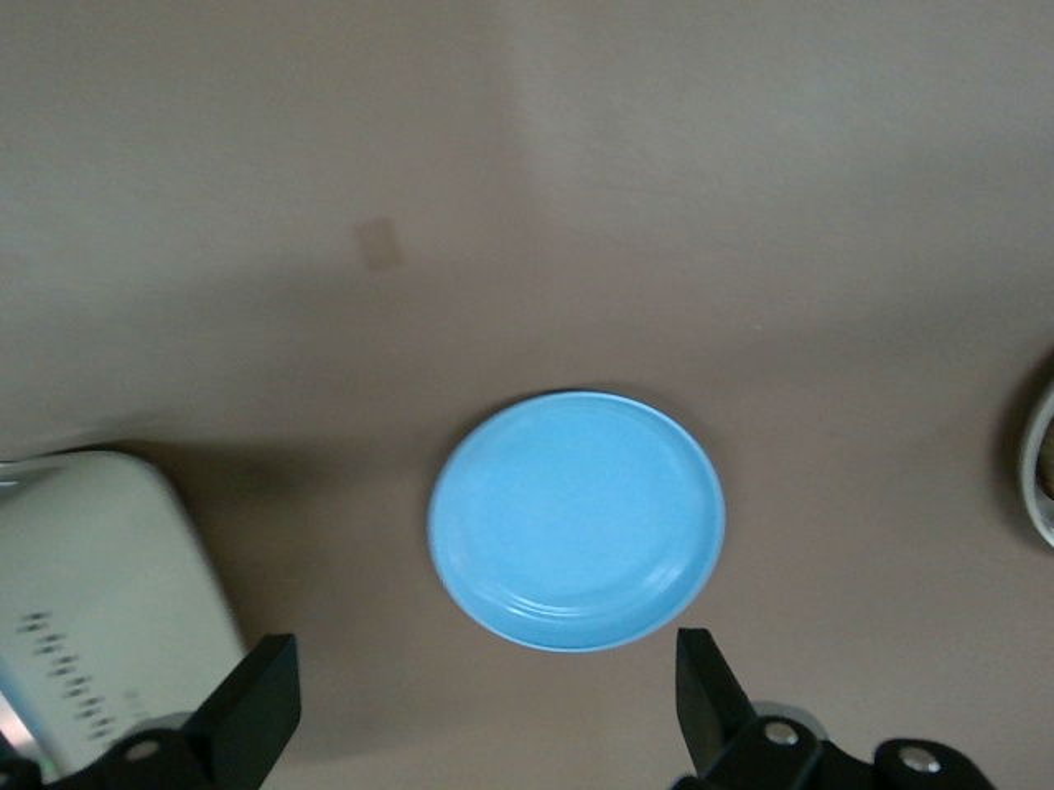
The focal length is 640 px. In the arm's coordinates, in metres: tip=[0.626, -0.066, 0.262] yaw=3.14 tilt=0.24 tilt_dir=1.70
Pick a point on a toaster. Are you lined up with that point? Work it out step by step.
Toaster: pixel (91, 603)
Going straight down, the gripper lands at: (501, 365)
Offset right in the image ≈ -0.214 m
Offset up in the image ≈ -0.087 m
Image right, in the arm's axes = (cos(yaw), sin(yaw)) = (cos(3.14), sin(3.14)) = (-1.000, 0.002)
Image up, in the arm's axes = (-sin(yaw), cos(yaw)) = (-0.002, -1.000)
Move = offset right × image right + offset up × image up = -0.214 × (-1.000, 0.002) + (-0.087) × (-0.002, -1.000) = (0.214, 0.087) m
New position = tip + move = (0.626, -0.066) + (0.214, 0.087) = (0.840, 0.021) m
Distance to move = √(0.214² + 0.087²) = 0.231 m
Lined up (within 0.02 m)? 0.231 ≥ 0.02, so no
